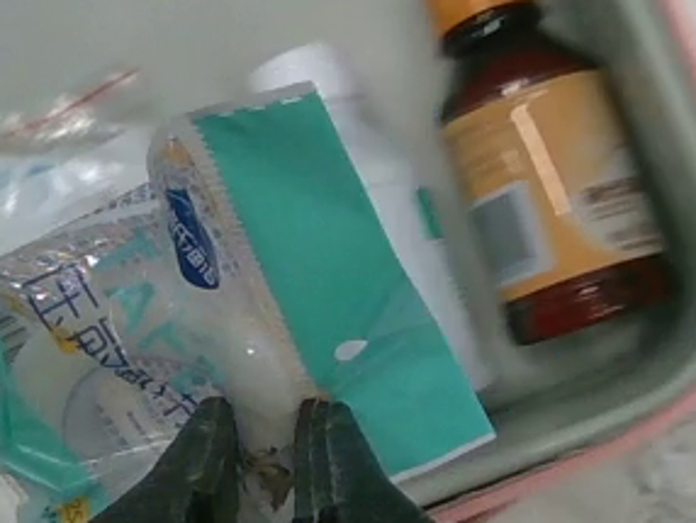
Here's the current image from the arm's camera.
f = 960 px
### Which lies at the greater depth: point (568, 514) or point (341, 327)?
Point (568, 514) sits farther back.

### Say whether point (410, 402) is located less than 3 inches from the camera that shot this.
no

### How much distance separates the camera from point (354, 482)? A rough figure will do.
Estimated at 4 inches.

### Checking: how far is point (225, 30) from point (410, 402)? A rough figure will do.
They're about 7 inches apart.

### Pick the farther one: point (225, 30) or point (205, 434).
That would be point (225, 30).

